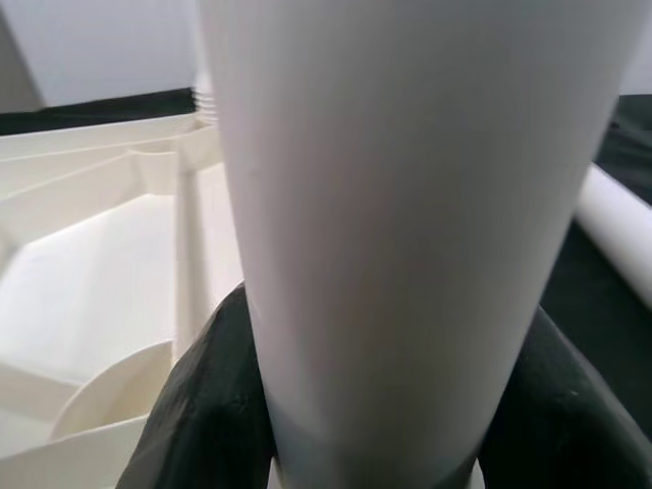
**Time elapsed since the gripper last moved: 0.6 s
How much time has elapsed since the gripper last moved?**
0.6 seconds

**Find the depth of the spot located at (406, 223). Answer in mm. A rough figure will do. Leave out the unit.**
51

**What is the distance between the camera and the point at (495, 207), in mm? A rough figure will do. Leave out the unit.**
51

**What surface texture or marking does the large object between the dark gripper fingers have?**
Its surface appears smooth and plain, with no visible printed pattern.

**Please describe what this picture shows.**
The picture shows a large, pale, tapered object between two dark gripper fingers, with an off-white compartmented tray to the left and a white, rod-like object on a dark surface to the right.

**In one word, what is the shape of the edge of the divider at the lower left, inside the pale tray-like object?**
Curved

